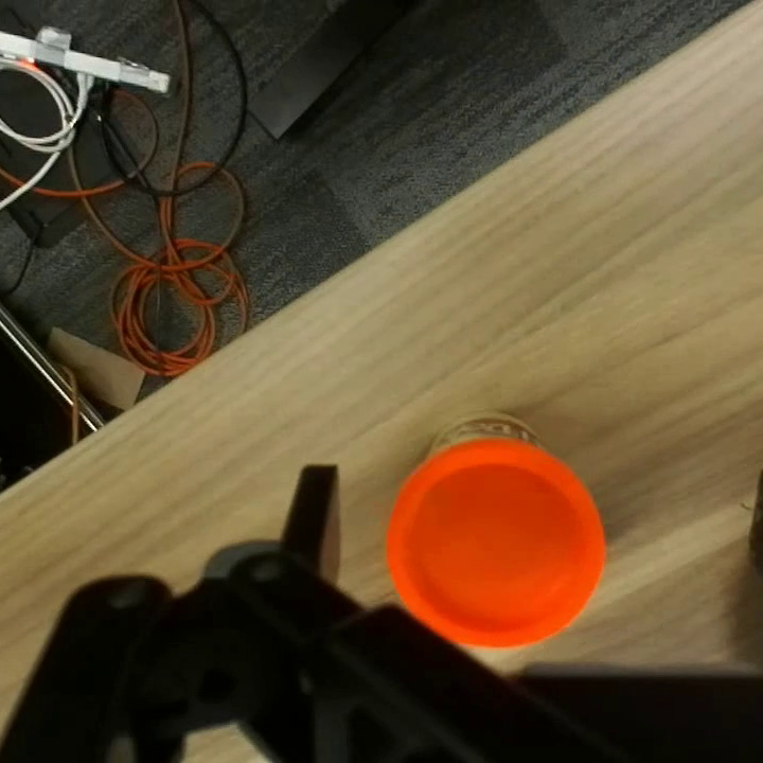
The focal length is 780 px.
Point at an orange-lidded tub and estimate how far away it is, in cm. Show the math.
Position in the image: (496, 542)
Opposite edges: (415, 467), (572, 620)
Apparent size = sqrt((572 - 415)**2 + (620 - 467)**2) = 219 px
Real size ~ 5.2 cm
Depth = focal length * real size / apparent size = 780 * 5.2 / 219 = 18.5 cm
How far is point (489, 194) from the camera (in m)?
0.216
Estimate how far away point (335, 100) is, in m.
1.243
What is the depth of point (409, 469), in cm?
23.7
